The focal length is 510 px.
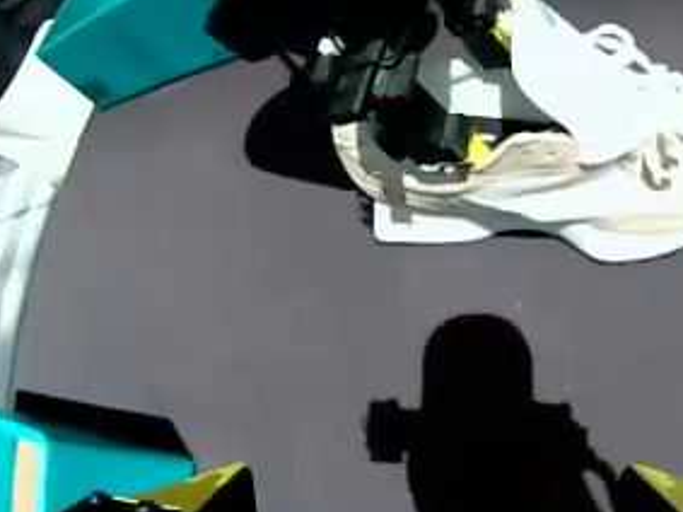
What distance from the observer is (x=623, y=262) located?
0.285 m

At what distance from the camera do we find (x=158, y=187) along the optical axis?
51.2 cm

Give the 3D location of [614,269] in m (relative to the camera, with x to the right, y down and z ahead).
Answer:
(0.169, 0.007, 0.287)

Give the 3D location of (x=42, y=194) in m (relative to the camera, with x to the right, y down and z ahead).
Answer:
(-1.547, -0.321, 2.282)

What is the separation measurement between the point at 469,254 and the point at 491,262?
0.63 inches

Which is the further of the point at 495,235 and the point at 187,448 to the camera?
the point at 187,448

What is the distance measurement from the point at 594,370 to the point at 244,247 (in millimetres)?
286

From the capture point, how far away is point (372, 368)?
0.334 m

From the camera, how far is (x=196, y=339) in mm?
411

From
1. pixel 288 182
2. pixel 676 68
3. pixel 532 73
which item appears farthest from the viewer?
pixel 288 182

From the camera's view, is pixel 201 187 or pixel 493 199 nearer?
pixel 493 199

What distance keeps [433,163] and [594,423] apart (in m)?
0.179

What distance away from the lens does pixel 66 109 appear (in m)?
1.539

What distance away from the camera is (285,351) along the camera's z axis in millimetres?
369

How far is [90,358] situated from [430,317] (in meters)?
0.350

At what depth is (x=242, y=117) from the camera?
19.37 inches

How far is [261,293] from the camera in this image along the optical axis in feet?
1.304

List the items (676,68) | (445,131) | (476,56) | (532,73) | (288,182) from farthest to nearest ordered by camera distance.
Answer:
(288,182), (676,68), (445,131), (476,56), (532,73)

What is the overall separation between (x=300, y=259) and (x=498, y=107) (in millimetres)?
191

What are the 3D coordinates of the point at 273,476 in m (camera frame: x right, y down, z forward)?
(-0.052, 0.154, 0.336)

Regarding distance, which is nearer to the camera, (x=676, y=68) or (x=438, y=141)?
(x=438, y=141)

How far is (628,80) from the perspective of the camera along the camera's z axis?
8.83 inches

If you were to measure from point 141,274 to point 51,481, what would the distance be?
25.1cm
